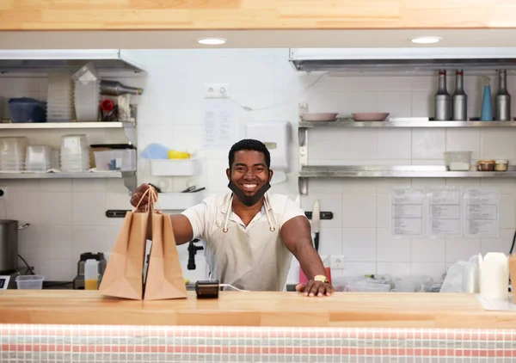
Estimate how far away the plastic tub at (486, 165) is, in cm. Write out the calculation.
Endpoints: (477, 165), (494, 165)
True span ≈ 11.6 cm
Span in pixels = 494 − 477 = 17 px
Focal length ≈ 740 px
Depth = focal length × true span ÷ span in pixels = 740 × 11.6 ÷ 17 = 504.9 cm
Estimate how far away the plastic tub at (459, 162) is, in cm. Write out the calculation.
Endpoints: (444, 160), (471, 160)
True span ≈ 17.9 cm
Span in pixels = 471 − 444 = 27 px
Depth = focal length × true span ÷ span in pixels = 740 × 17.9 ÷ 27 = 490.6 cm
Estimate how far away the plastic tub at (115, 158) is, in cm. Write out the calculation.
Endpoints: (94, 159), (136, 159)
True span ≈ 28.4 cm
Span in pixels = 136 − 94 = 42 px
Depth = focal length × true span ÷ span in pixels = 740 × 28.4 ÷ 42 = 500.4 cm
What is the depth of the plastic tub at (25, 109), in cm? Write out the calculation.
Endpoints: (9, 109), (46, 109)
True span ≈ 25.6 cm
Span in pixels = 46 − 9 = 37 px
Depth = focal length × true span ÷ span in pixels = 740 × 25.6 ÷ 37 = 512.0 cm
